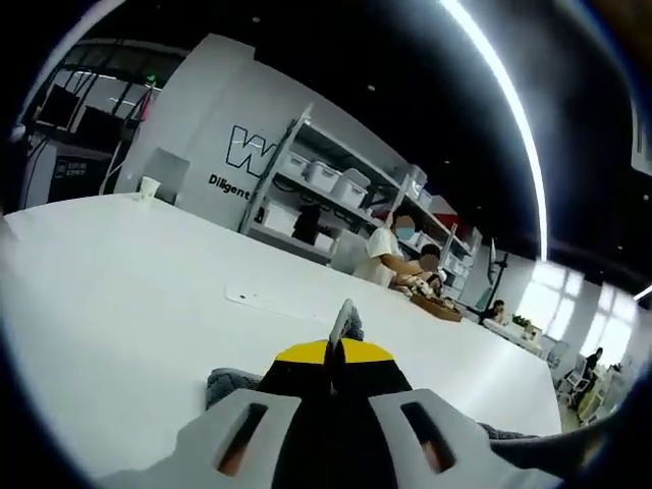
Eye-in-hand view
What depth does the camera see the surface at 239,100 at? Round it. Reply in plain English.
The surface at 239,100 sits 198 centimetres from the camera.
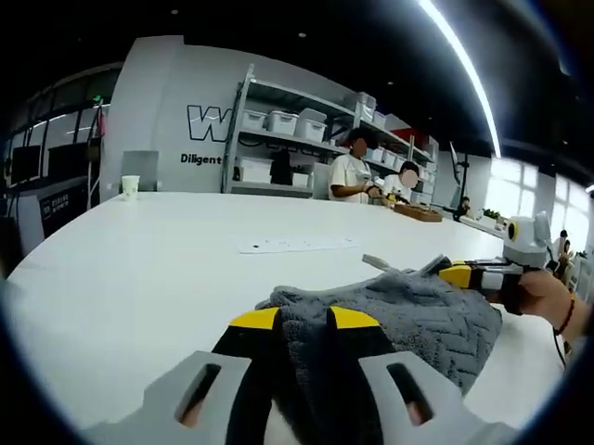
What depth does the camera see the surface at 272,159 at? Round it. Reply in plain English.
The surface at 272,159 sits 233 centimetres from the camera.
